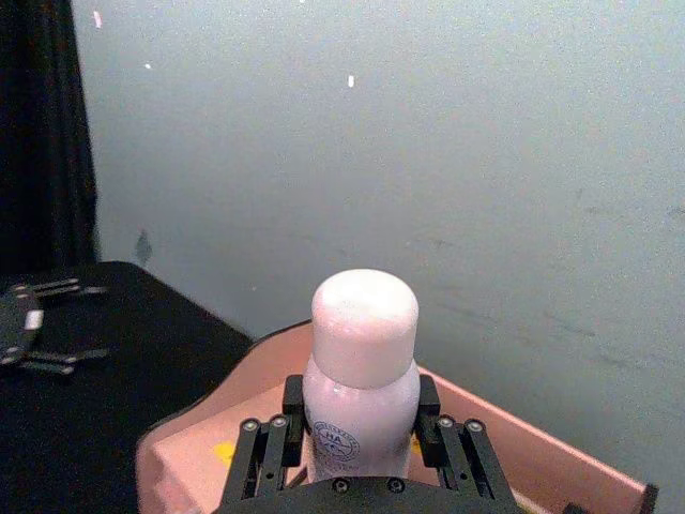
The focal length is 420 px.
the spot at pixel (191, 162) depth from viewpoint (millimetres) = 656
true distance the spot at pixel (191, 162) to the spot at pixel (341, 321) (millimetres) = 607
the spot at pixel (341, 321) z distance from camera (millimetres) = 121
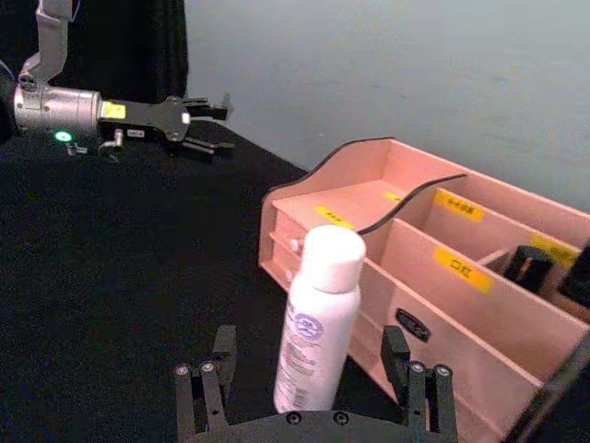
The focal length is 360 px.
the spot at pixel (514, 292) depth from viewpoint (millimetres) = 254
true distance the spot at pixel (398, 51) to the spot at pixel (522, 353) (millimetres) = 411
the spot at pixel (426, 85) z distance from camera (millimetres) = 481
